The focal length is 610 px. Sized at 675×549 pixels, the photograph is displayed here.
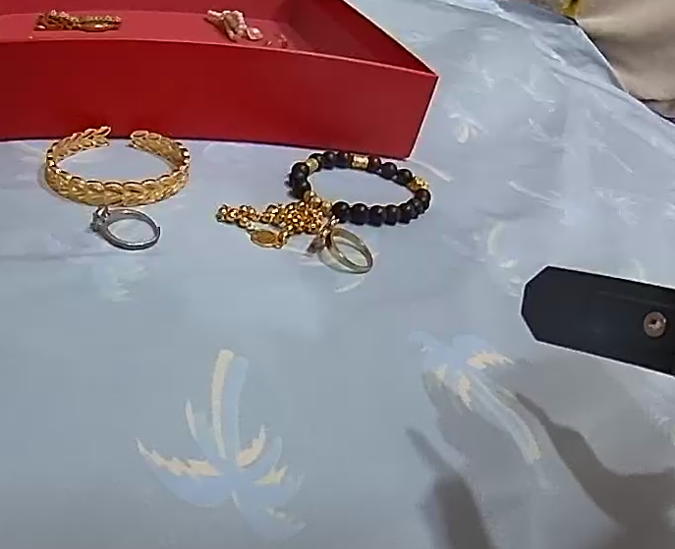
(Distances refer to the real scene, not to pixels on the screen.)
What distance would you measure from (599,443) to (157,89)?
22.5 cm

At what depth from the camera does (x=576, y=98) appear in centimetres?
58.1

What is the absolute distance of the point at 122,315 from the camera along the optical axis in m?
0.172

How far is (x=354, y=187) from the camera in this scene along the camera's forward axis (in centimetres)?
27.8

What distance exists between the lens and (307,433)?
15.7 centimetres

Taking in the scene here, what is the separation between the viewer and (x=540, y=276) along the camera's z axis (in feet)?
0.480

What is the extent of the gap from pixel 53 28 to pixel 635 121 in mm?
594

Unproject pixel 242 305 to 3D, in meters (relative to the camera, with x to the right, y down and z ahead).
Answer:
(-0.030, 0.010, 0.190)

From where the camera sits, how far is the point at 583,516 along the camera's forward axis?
0.531 feet

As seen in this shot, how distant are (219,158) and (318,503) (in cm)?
17.2

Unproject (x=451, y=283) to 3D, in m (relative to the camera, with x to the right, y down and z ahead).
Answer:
(0.045, 0.002, 0.236)

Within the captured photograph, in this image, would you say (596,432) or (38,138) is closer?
(596,432)

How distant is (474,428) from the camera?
0.580 feet

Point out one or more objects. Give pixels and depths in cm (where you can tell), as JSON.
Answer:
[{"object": "gold ring", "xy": [349, 255]}, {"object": "dark bead bracelet", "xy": [368, 187]}, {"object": "gold chain", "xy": [270, 226]}, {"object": "silver ring", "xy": [127, 231]}, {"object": "red tray", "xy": [171, 98], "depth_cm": 25.7}, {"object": "gold cuff bracelet", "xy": [117, 172]}]

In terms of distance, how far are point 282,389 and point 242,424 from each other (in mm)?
18

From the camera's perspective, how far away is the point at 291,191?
25.8 centimetres

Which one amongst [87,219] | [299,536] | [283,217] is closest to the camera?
[299,536]

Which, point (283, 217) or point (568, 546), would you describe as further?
point (283, 217)
